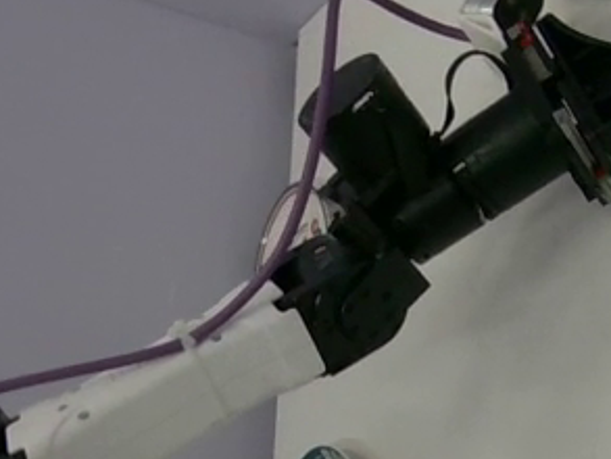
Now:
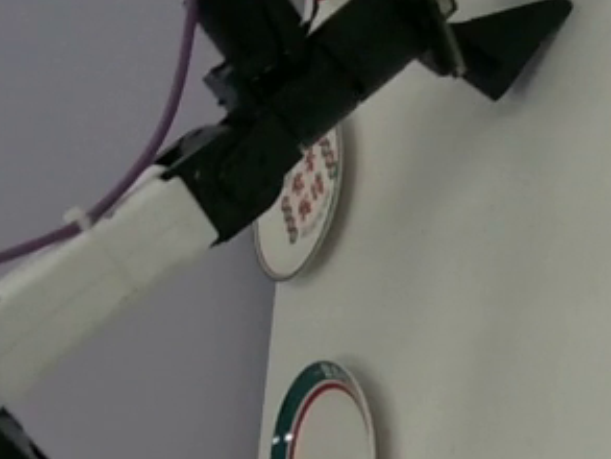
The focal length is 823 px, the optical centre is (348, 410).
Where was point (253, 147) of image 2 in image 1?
moved
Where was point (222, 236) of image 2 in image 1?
moved
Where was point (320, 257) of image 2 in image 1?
hidden
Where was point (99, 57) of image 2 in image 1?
[97, 165]
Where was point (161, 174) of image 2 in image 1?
moved
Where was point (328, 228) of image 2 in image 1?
hidden
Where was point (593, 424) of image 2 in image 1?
out of view
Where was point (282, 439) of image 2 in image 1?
out of view
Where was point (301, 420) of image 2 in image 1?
out of view
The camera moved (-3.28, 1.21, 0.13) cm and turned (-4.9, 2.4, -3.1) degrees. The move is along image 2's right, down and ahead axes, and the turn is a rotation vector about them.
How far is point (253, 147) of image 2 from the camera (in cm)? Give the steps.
Match in image 1: it moved, so can't triangulate
Depth by eye ~ 50.8 cm
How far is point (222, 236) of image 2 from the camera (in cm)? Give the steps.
Match in image 1: it moved, so can't triangulate
Depth by eye ~ 51.7 cm
